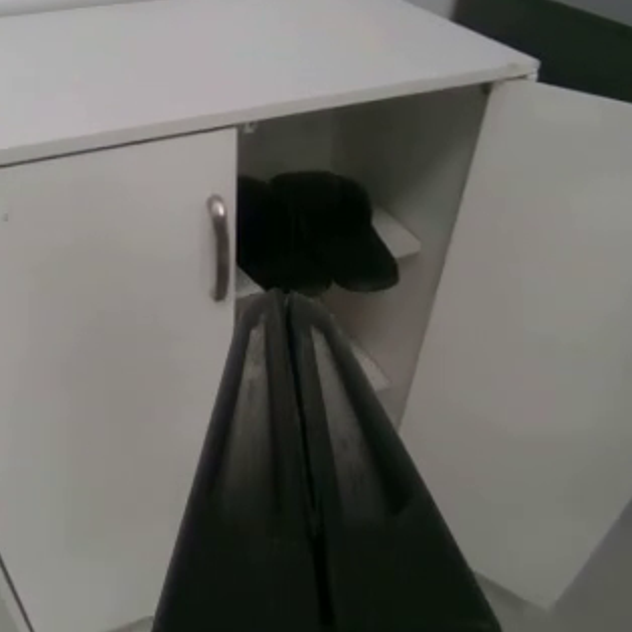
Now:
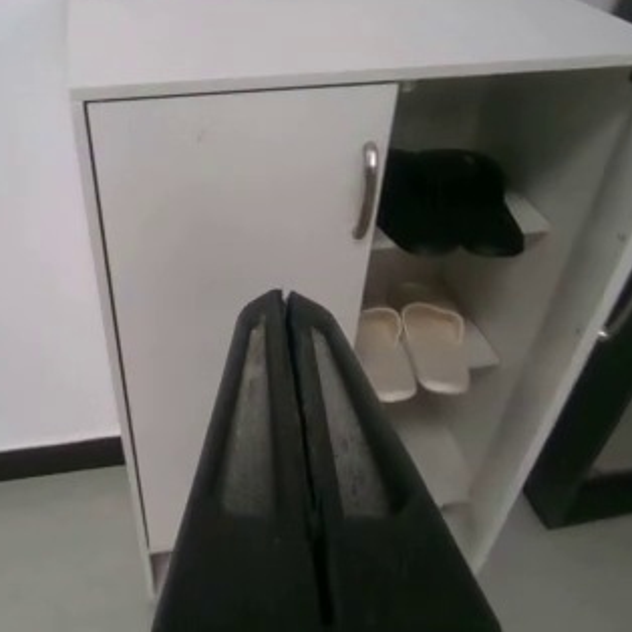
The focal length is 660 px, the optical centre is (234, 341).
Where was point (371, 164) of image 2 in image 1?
[219, 215]
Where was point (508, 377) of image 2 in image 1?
[398, 396]
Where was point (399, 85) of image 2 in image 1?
[238, 128]
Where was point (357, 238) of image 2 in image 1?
[217, 299]
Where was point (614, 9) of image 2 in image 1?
[454, 10]
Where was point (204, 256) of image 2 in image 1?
[38, 345]
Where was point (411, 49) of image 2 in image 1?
[246, 83]
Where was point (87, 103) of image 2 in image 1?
out of view
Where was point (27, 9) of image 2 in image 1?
out of view
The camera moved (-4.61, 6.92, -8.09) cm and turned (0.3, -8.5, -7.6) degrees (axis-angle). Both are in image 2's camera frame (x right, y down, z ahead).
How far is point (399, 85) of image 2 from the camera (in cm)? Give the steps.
Match in image 1: (238, 128)
Lens distortion: small
Without the rotation = (238, 128) rotated by (-0.3, 8.5, 7.6) degrees = (365, 138)
Parallax in y = 138 - 85 = 53 px
Pixels from centre = 138 - 341 = -203 px
Depth = (focal length * move down - pixels from centre * move ahead) / parallax = (660 * 6.92 - (-203) * (-8.09)) / 53 = (4567.2 - 1642.27) / 53 = 2924.93 / 53 = 55.2 cm
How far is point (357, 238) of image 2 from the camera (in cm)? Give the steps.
Match in image 1: (217, 299)
Lens distortion: small
Without the rotation = (217, 299) rotated by (-0.3, 8.5, 7.6) degrees = (321, 307)
Parallax in y = 307 - 238 = 69 px
Pixels from centre = 307 - 341 = -34 px
Depth = (focal length * move down - pixels from centre * move ahead) / parallax = (660 * 6.92 - (-34) * (-8.09)) / 69 = (4567.2 - 275.06) / 69 = 4292.14 / 69 = 62.2 cm
